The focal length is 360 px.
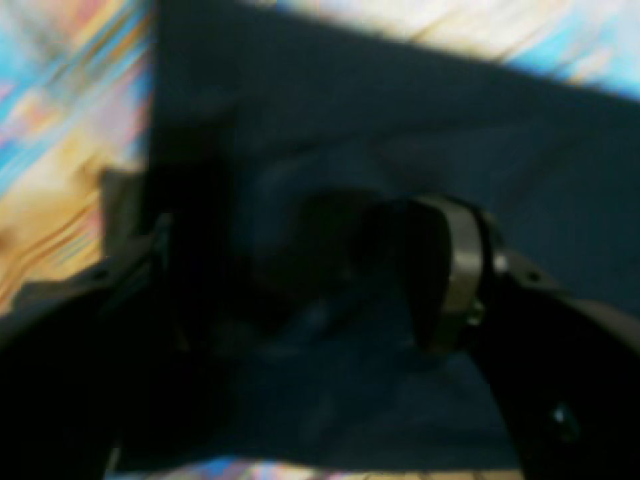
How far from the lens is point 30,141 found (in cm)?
11.2

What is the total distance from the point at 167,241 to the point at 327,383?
98mm

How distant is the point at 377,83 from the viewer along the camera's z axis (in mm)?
130

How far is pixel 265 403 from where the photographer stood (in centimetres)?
15.0

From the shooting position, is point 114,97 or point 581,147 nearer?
point 114,97

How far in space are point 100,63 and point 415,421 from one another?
0.184 meters

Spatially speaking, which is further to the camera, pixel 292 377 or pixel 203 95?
pixel 292 377

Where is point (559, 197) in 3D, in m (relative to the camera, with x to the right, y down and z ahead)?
(0.104, -0.019, 0.155)

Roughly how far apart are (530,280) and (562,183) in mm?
105

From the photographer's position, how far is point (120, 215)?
0.122 m

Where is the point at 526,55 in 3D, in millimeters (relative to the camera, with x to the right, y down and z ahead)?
(80, -72, 139)

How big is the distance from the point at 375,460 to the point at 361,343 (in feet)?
0.199

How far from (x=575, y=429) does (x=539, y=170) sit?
0.388 ft

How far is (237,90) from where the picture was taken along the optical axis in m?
0.121

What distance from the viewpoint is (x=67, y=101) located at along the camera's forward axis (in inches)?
4.41

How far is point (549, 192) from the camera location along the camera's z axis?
0.504 feet

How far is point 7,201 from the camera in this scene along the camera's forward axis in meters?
0.115

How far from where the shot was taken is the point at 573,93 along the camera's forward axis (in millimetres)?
146

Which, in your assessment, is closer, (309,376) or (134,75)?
(134,75)

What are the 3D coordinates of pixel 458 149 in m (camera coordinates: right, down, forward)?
(0.054, -0.036, 0.142)

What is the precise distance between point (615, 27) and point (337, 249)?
5.73 inches
